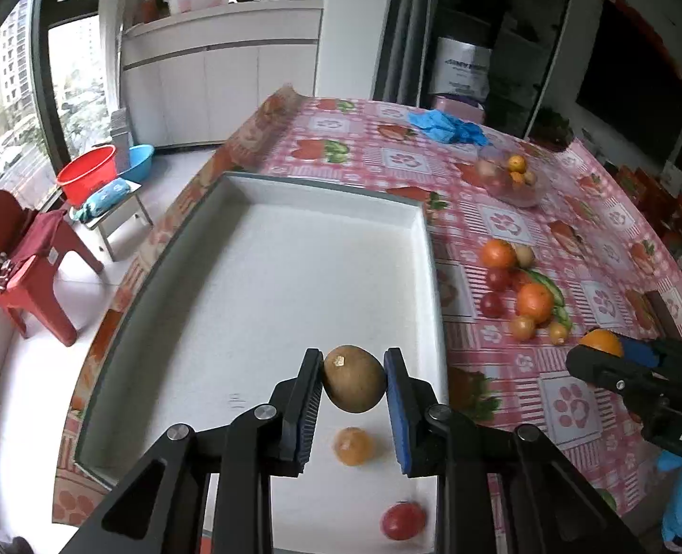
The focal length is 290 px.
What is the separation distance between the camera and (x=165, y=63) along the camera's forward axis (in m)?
1.028

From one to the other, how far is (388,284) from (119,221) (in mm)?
1200

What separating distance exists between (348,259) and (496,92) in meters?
1.880

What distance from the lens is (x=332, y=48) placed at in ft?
3.281

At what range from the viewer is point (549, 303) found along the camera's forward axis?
21.7 centimetres

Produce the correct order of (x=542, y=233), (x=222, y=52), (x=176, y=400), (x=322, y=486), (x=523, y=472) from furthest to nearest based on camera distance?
(x=222, y=52), (x=542, y=233), (x=176, y=400), (x=322, y=486), (x=523, y=472)

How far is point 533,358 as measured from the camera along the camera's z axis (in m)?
0.212

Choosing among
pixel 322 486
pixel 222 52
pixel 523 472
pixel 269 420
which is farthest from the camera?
pixel 222 52

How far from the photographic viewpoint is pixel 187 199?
0.253 metres

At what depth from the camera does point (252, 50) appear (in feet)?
3.497

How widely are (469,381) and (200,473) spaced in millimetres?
195

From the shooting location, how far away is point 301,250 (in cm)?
26.3

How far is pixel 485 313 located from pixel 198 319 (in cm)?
24.1

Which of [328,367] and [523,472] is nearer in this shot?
[523,472]

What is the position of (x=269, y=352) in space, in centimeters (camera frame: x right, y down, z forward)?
(-5.0, 5.2, 19.5)

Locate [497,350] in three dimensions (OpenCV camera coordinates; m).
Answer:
(0.132, 0.062, 0.216)

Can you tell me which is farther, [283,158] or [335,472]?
[283,158]

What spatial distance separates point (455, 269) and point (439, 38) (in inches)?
53.15

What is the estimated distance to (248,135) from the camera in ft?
1.276

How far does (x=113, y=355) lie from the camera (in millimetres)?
144

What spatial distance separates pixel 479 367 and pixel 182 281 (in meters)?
0.254

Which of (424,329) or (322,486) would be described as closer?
(322,486)

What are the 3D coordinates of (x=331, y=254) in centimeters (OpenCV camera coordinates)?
(-0.9, -2.0, 26.3)
